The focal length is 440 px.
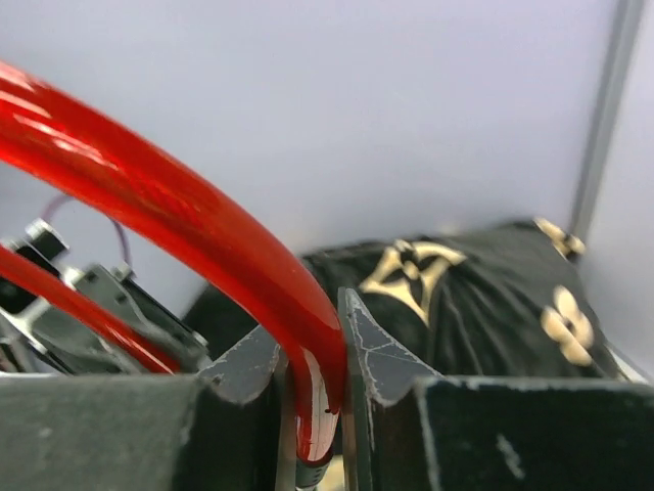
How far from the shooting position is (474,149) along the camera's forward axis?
0.752 meters

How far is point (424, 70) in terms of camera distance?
0.674m

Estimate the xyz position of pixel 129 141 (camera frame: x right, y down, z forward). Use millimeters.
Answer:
(-30, -16, 67)

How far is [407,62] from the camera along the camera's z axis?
2.174ft

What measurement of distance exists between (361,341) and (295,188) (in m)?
0.629

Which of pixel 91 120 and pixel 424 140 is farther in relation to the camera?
pixel 424 140

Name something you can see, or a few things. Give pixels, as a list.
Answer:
- cable [149, 195]

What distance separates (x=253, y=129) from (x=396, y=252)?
27.9 cm

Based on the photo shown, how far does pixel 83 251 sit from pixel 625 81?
91.3 cm

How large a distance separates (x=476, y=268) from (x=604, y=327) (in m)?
0.413

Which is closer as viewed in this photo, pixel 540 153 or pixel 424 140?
pixel 424 140

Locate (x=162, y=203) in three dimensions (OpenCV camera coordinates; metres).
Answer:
(-0.025, -0.007, 0.068)

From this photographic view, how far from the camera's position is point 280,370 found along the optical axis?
0.082 meters

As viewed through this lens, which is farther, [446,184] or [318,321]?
[446,184]

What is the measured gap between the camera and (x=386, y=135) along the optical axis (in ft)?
2.317

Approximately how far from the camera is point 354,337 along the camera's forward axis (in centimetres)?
9.9

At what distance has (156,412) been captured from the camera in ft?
0.108

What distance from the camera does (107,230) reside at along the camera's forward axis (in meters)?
0.671
